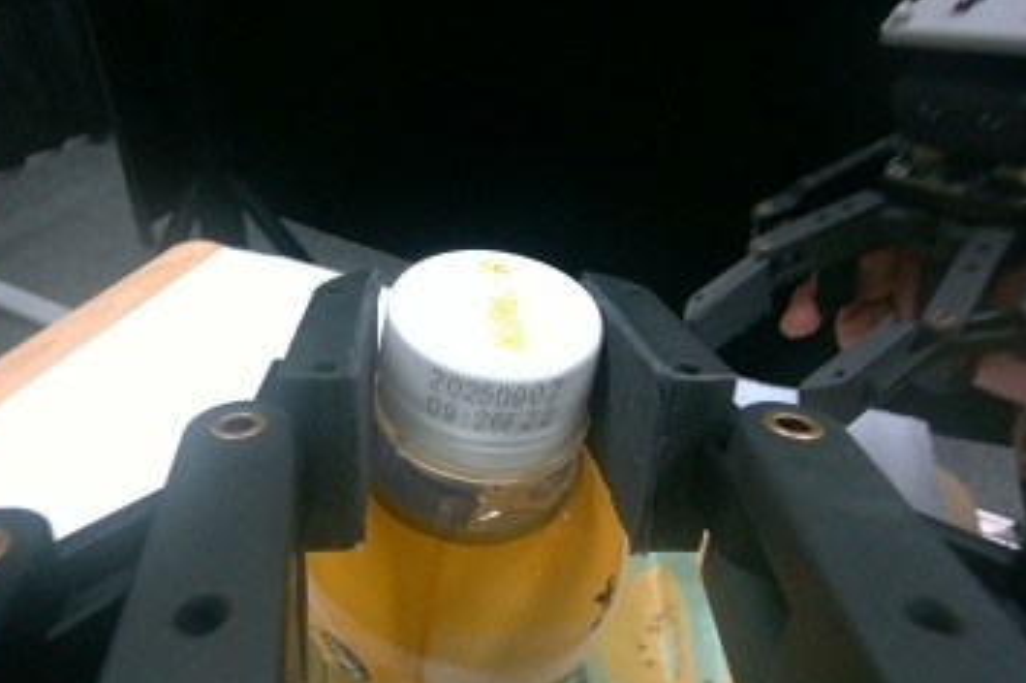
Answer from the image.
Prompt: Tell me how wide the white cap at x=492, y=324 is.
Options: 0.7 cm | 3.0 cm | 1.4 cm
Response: 3.0 cm

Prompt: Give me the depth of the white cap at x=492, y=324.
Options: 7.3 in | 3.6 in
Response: 3.6 in

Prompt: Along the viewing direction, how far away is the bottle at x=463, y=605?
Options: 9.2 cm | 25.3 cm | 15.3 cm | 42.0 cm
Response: 9.2 cm

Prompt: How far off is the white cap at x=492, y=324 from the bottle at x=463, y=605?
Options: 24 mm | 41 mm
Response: 41 mm

